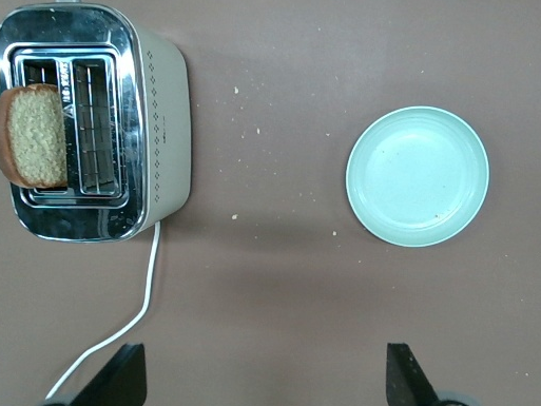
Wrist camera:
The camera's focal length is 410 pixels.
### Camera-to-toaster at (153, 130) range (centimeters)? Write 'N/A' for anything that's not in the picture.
44.8 cm

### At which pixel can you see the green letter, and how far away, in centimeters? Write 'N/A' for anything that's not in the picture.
N/A

